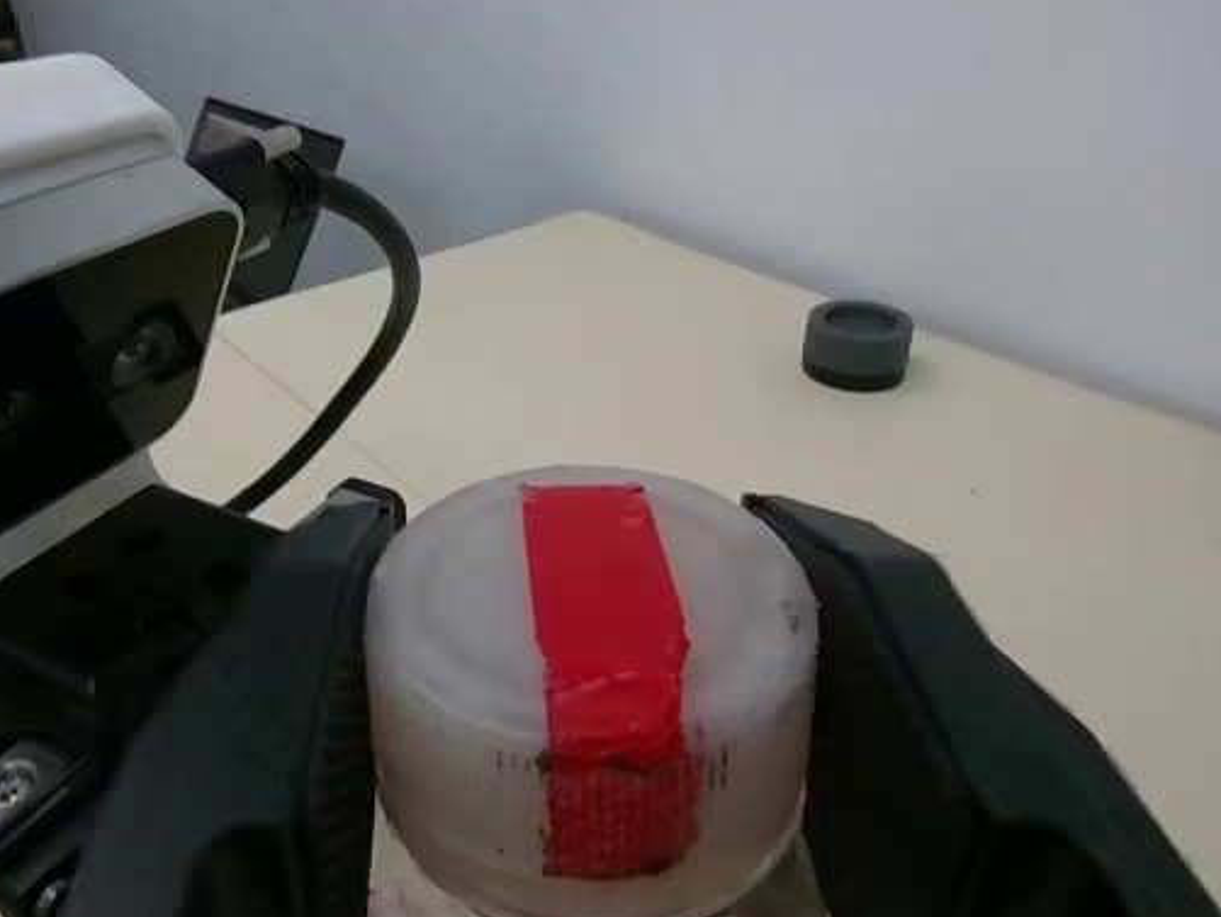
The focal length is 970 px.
[request] How wide is the red label at x=606, y=597 from the gripper's point of view?
[A] 1.0 centimeters [B] 2.2 centimeters
[reply] A
[request] Give the true size of the red label at x=606, y=597 along its longest axis.
[A] 1.9 centimeters [B] 3.2 centimeters [C] 1.1 centimeters
[reply] B
[request] If I'm looking through this camera, how far away is the red label at x=606, y=597?
[A] 7.7 centimeters [B] 4.1 centimeters
[reply] A
